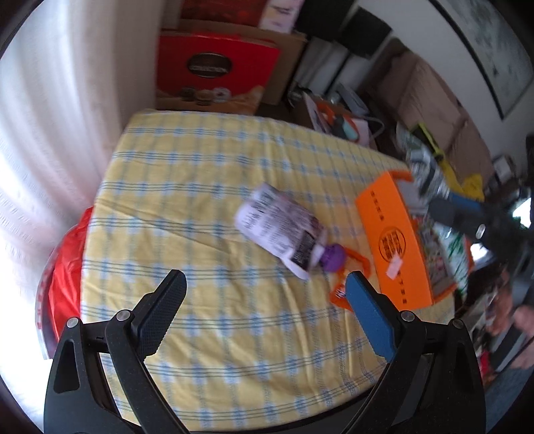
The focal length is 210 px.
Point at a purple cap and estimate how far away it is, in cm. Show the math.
Pixel: (333, 258)
Edges: (327, 271), (340, 244)
Size in pixels = sqrt((340 - 327)^2 + (271 - 244)^2) = 30 px
Actual size ≈ 3.1 cm
Depth = focal length * actual size / size in pixels = 210 * 3.1 / 30 = 21.7 cm
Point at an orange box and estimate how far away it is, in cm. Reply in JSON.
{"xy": [393, 234], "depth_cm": 21.2}
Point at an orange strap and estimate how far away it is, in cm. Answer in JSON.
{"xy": [354, 264], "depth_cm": 22.4}
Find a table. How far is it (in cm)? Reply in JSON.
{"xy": [200, 200], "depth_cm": 20.9}
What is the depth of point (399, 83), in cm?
68.6
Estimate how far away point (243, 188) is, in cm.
23.4
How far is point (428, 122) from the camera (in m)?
0.698
